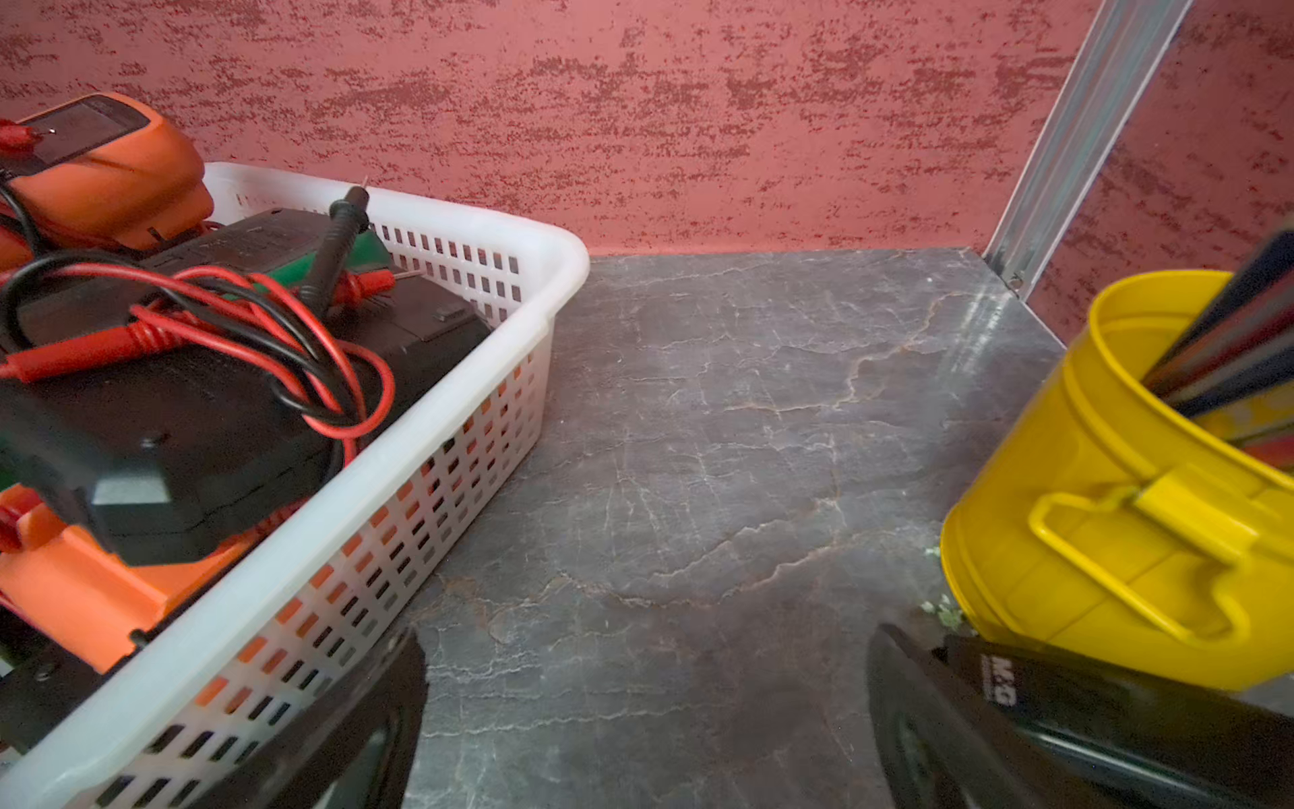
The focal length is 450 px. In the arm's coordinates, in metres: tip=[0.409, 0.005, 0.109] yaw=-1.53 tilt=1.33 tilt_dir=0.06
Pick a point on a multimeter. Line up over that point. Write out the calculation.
Multimeter: pixel (105, 175)
Going straight down, the gripper lands at: (660, 778)
Gap right in the image ≈ -0.232 m
Gap up in the image ≈ 0.167 m
Image right, in the arm's axes = (cos(yaw), sin(yaw)) = (cos(-1.53), sin(-1.53)) = (0.041, -0.999)
Image up, in the arm's axes = (-sin(yaw), cos(yaw)) = (0.999, 0.041)
Move = gap right * image right + gap up * image up = -0.232 * (0.041, -0.999) + 0.167 * (0.999, 0.041) = (0.157, 0.239) m
Goal = tip + move = (0.409, 0.005) + (0.157, 0.239) = (0.566, 0.244) m
Length of the move = sqrt(0.157^2 + 0.239^2) = 0.286 m
Already lined up (within 0.02 m)? 0.286 >= 0.02, so no
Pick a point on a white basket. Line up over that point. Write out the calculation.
White basket: pixel (451, 470)
Going straight down, the gripper lands at: (660, 778)
Gap right in the image ≈ -0.078 m
Gap up in the image ≈ 0.078 m
Image right, in the arm's axes = (cos(yaw), sin(yaw)) = (cos(-1.53), sin(-1.53)) = (0.041, -0.999)
Image up, in the arm's axes = (-sin(yaw), cos(yaw)) = (0.999, 0.041)
Move = gap right * image right + gap up * image up = -0.078 * (0.041, -0.999) + 0.078 * (0.999, 0.041) = (0.075, 0.081) m
Goal = tip + move = (0.409, 0.005) + (0.075, 0.081) = (0.484, 0.086) m
Length of the move = sqrt(0.075^2 + 0.081^2) = 0.110 m
Already lined up (within 0.02 m)? 0.110 >= 0.02, so no
